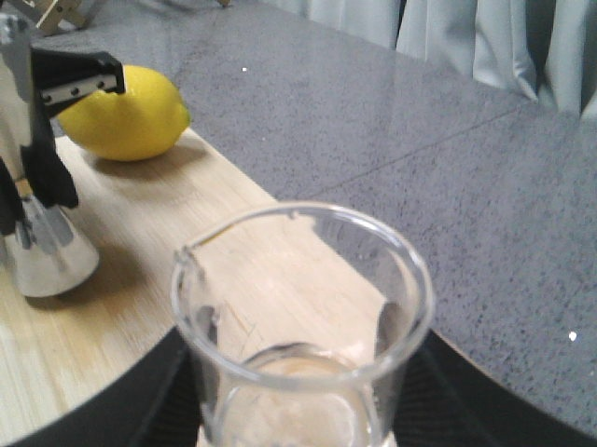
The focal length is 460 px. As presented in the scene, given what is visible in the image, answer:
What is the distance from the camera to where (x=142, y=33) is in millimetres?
635

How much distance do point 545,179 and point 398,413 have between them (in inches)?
12.09

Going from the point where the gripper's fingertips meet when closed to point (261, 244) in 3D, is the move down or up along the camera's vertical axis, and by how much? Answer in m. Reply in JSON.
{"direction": "up", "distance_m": 0.025}

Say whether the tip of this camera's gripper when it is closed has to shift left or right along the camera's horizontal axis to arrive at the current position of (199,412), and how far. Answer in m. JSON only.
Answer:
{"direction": "left", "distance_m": 0.022}

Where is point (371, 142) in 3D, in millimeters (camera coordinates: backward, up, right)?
(-397, 62, 61)

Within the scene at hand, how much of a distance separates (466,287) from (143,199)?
0.670 ft

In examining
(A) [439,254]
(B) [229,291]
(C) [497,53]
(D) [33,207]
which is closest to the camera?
(B) [229,291]

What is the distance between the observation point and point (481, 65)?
1.679 feet

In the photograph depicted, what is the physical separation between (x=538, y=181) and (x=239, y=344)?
310mm

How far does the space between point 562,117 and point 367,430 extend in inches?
17.19

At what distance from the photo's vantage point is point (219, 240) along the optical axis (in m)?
0.105

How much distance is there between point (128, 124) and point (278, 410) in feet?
0.813

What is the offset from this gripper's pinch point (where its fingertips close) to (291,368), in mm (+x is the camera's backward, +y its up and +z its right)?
(-3, -9, -3)

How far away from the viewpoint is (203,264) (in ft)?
0.345

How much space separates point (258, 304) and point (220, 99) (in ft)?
1.249

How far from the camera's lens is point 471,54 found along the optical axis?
0.520m

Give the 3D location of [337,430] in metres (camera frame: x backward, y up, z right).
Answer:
(-0.091, -0.043, 0.007)

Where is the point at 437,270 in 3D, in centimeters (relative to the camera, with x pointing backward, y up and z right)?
(-27.0, -3.4, 8.0)

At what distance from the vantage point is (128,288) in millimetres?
232

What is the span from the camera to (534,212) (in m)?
0.317

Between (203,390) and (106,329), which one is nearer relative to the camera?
(203,390)

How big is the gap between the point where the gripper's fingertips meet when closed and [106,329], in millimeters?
132

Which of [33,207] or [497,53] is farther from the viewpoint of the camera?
[497,53]

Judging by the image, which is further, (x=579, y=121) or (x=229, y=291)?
(x=579, y=121)

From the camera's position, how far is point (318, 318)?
11.7 cm

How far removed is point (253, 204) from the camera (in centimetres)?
28.9

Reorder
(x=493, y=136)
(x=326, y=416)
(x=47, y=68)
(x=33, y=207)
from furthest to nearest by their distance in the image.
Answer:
(x=493, y=136) > (x=47, y=68) > (x=33, y=207) > (x=326, y=416)
